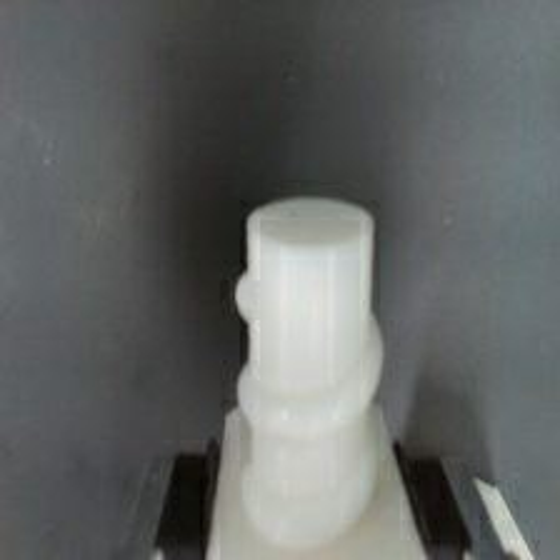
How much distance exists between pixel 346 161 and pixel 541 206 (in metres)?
0.066

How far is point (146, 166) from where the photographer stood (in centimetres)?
12.7

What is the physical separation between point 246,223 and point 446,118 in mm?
68

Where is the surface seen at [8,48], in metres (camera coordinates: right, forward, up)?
(-0.084, 0.121, 0.039)

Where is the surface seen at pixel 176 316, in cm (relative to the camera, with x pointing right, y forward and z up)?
(-3.7, 13.5, -0.8)

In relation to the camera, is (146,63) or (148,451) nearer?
(146,63)

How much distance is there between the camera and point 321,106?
126 mm

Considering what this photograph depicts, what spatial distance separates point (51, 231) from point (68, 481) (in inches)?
2.07

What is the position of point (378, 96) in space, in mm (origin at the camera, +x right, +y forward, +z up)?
(30, 126, 32)

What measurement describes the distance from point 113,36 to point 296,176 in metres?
0.061

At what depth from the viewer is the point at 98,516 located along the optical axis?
14.7 cm

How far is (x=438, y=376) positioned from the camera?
142 millimetres

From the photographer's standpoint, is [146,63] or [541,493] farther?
[541,493]

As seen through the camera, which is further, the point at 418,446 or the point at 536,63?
the point at 418,446

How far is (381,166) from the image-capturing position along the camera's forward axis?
13.0 centimetres

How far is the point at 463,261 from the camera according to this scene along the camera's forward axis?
0.135m

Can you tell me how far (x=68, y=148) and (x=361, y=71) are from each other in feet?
0.305

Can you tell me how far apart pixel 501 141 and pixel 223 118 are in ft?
0.295

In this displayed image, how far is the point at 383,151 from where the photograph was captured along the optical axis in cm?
12.9

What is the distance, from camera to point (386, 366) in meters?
0.141

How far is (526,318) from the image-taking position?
139 millimetres
